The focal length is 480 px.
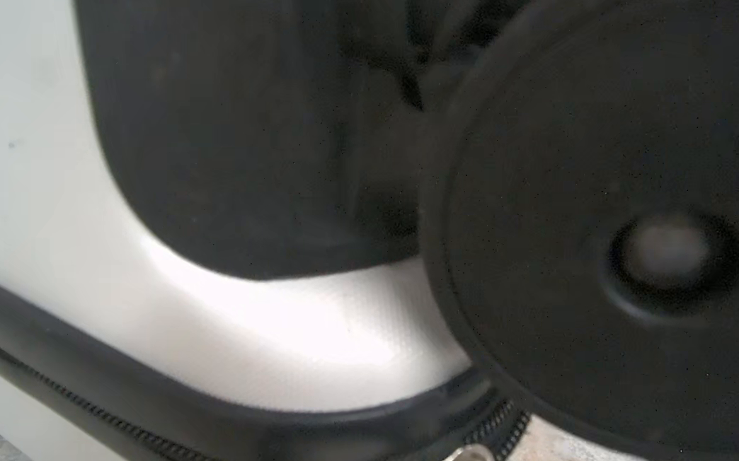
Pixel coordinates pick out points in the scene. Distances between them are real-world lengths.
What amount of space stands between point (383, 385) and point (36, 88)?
0.075m

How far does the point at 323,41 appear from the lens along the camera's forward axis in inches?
2.51

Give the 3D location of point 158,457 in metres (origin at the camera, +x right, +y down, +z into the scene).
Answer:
(-0.045, 0.046, 0.098)

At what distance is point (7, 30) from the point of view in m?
0.080

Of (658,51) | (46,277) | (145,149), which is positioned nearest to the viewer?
(658,51)

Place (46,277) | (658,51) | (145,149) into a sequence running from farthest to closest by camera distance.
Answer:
(46,277)
(145,149)
(658,51)

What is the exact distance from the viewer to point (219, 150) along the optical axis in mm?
70

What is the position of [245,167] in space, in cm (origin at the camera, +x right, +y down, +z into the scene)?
(-1.8, -0.8, 7.1)

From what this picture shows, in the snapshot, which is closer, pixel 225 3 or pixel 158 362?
pixel 225 3

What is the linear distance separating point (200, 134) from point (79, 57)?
0.023 meters

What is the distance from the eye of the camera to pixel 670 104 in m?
0.049

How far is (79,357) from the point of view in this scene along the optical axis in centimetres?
9.3

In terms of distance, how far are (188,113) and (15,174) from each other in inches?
1.78

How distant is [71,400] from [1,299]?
2.5cm

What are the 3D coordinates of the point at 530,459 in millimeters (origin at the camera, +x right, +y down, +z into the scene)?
(85, 114, 241)

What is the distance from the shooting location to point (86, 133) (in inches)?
3.09

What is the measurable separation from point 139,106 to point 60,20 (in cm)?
2.0

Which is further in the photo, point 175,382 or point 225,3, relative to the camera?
point 175,382

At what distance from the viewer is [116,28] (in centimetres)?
6.7

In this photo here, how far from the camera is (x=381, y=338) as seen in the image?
8.5 cm

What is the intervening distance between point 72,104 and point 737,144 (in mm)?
90

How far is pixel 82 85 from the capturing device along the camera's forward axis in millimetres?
76

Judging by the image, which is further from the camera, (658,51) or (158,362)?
(158,362)
